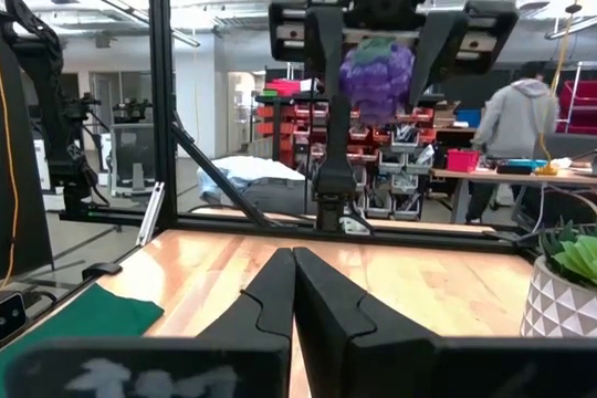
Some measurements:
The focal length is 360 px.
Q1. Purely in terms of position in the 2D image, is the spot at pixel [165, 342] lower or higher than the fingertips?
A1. Lower.

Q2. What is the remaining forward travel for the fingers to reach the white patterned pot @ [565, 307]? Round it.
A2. 6 inches.

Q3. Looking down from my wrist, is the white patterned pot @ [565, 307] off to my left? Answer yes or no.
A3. No

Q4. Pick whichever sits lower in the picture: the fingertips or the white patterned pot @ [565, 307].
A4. The white patterned pot @ [565, 307].

